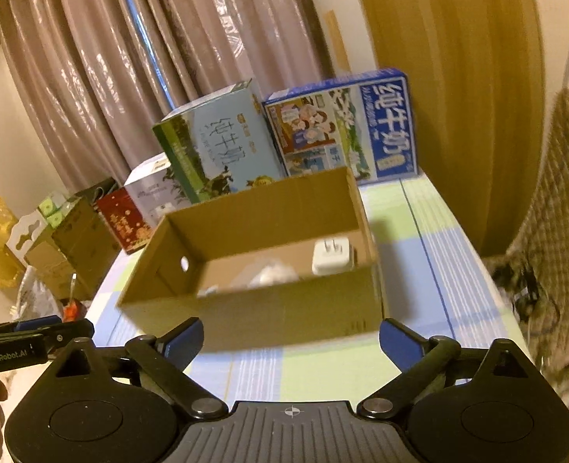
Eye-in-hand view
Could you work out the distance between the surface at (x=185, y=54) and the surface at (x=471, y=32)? ~126.7 centimetres
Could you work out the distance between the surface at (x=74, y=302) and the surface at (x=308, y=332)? ~118.9 centimetres
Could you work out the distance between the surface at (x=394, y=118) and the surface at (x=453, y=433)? ~56.7 centimetres
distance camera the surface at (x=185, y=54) ~121.8 centimetres
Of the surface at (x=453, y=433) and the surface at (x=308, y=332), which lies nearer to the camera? the surface at (x=453, y=433)
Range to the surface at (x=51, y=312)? ~95.4 centimetres
